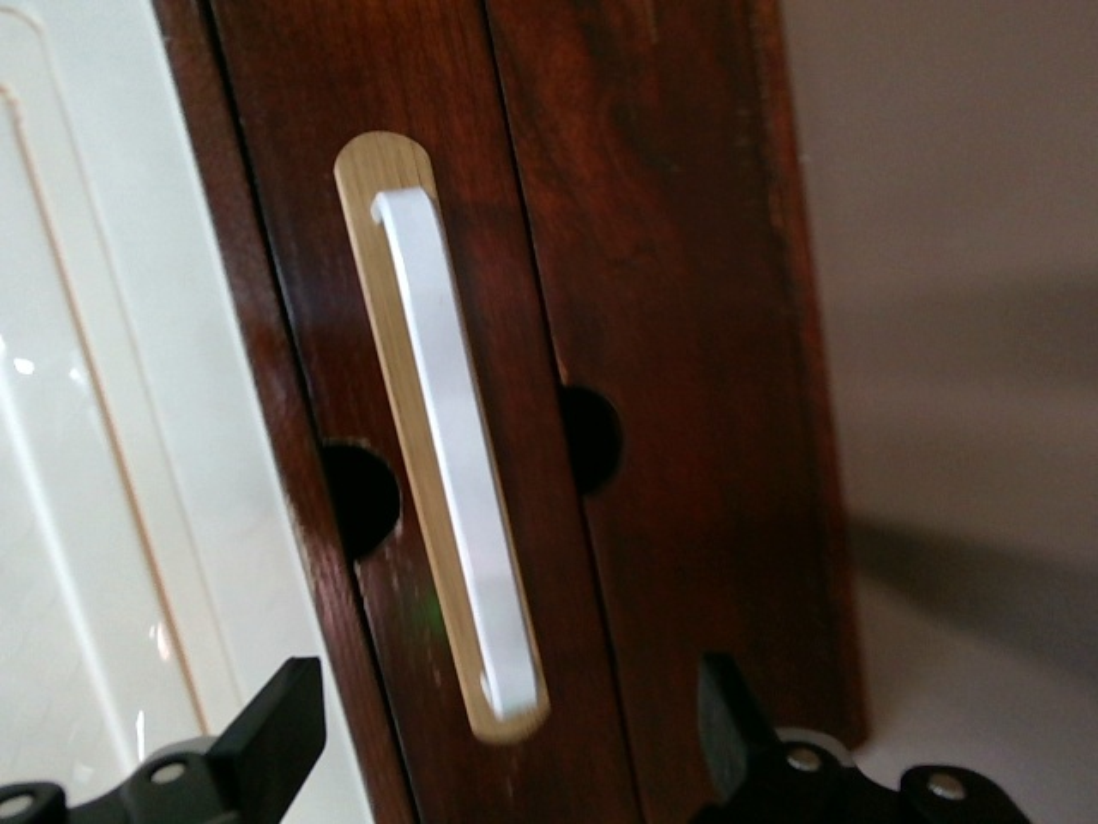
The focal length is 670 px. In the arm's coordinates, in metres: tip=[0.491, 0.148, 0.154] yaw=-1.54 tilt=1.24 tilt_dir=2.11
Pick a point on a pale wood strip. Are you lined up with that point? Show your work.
Pale wood strip: at (381, 327)
Spot straight below the gripper: (965, 476)
Gap right in the picture ≈ -0.090 m
Gap up in the picture ≈ 0.041 m
Picture right, in the arm's axes = (cos(yaw), sin(yaw)) = (cos(-1.54), sin(-1.54)) = (0.031, -1.000)
Picture up, in the arm's axes = (-sin(yaw), cos(yaw)) = (1.000, 0.031)
Move = gap right × picture right + gap up × picture up = -0.090 × (0.031, -1.000) + 0.041 × (1.000, 0.031) = (0.038, 0.091) m
Target = tip + move = (0.491, 0.148) + (0.038, 0.091) = (0.529, 0.239) m
Length of the move = √(0.038² + 0.091²) = 0.099 m
Lined up (within 0.02 m)? 0.099 ≥ 0.02, so no
